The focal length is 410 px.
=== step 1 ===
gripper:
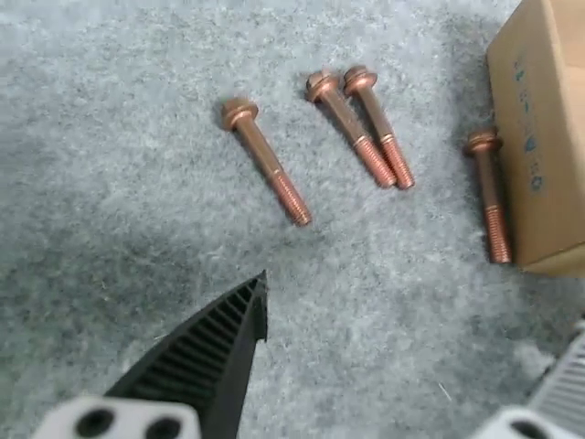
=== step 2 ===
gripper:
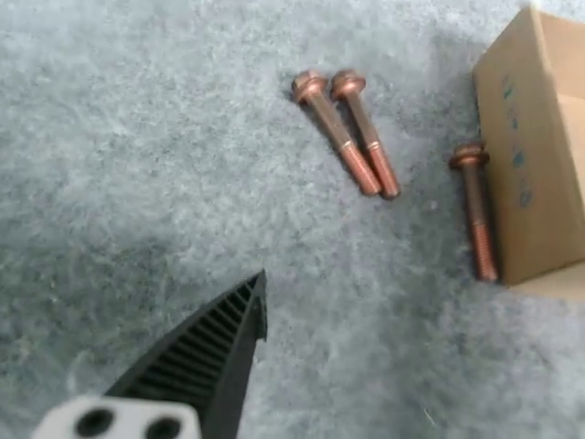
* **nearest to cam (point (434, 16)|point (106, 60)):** point (106, 60)
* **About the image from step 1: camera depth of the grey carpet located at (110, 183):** 8.3 inches
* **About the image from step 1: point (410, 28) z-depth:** 11.0 inches
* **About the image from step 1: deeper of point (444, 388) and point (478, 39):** point (478, 39)
